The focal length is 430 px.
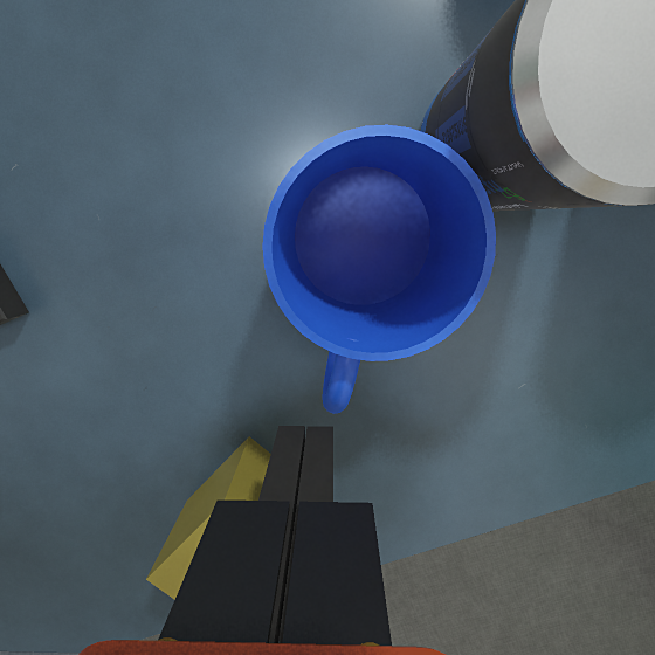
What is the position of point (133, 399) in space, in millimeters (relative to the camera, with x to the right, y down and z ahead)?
(-113, 42, 250)

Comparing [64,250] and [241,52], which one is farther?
[64,250]

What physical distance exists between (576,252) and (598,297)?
0.094ft

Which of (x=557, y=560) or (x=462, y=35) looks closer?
(x=462, y=35)

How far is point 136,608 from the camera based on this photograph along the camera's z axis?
288mm

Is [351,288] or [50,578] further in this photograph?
[50,578]

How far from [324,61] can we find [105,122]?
0.112m

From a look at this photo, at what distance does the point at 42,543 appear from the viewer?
0.276m

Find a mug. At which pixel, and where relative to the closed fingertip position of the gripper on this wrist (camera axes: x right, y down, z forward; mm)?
(378, 248), offset (35, -85, 49)

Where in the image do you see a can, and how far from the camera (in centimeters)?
(557, 105), 9.8 centimeters

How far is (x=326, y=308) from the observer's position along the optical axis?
198 mm

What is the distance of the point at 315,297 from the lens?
0.202 meters

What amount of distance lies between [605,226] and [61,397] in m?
0.315

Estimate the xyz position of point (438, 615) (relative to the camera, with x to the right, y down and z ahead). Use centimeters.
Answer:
(33.7, 88.0, 131.0)

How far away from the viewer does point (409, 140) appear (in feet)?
0.439

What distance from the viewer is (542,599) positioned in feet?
4.229

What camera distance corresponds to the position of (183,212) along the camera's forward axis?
0.224 m

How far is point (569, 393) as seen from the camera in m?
0.245

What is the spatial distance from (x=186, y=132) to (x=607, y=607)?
169.8 cm
